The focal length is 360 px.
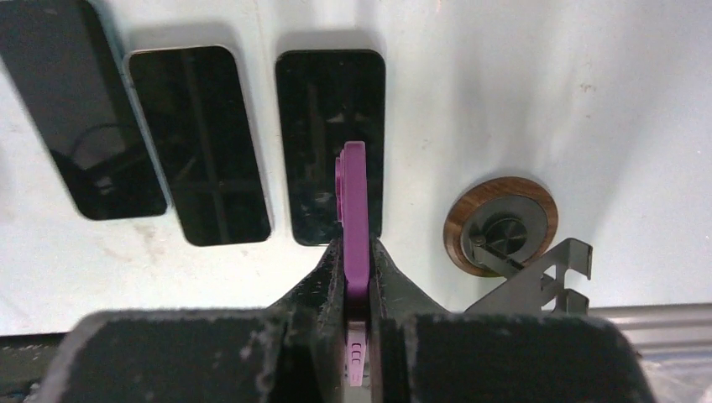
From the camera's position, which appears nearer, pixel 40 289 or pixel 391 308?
pixel 391 308

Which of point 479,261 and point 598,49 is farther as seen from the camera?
point 479,261

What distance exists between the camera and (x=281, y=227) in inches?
11.39

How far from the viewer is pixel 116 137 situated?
24.3cm

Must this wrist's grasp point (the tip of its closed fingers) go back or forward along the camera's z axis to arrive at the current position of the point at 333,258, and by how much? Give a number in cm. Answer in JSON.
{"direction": "back", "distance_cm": 3.3}

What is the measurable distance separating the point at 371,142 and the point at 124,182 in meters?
0.180

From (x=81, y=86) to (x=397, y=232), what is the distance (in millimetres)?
241

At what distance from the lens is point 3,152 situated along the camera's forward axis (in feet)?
0.819

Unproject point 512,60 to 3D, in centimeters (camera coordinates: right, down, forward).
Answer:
(10.2, -9.5, 23.9)

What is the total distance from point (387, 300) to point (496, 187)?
0.218 metres

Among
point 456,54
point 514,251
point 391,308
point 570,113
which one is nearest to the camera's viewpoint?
point 391,308

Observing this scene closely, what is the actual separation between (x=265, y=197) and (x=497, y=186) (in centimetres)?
17.6

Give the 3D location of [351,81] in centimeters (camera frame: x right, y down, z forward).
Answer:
(-0.5, -7.9, 23.5)

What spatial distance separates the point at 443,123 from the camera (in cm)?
25.7

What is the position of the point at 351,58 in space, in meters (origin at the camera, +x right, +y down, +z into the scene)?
(-0.005, -0.091, 0.229)

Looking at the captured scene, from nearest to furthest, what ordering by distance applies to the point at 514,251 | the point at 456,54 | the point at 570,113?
the point at 456,54 < the point at 570,113 < the point at 514,251

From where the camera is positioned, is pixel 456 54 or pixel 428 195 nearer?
pixel 456 54

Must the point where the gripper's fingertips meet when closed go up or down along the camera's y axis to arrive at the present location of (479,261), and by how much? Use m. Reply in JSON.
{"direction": "down", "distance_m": 0.029}

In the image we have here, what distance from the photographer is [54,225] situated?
278mm

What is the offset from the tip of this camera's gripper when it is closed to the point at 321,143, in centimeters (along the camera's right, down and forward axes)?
(-2.5, -5.9, 10.4)

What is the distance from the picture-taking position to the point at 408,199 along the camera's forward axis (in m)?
0.283

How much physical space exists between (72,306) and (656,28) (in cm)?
50.0

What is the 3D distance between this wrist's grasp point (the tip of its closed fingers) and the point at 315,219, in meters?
0.138

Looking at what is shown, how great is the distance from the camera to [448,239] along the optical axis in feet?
0.984

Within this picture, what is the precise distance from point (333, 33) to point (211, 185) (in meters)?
0.136

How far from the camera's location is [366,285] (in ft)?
0.341

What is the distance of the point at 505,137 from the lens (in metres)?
0.263
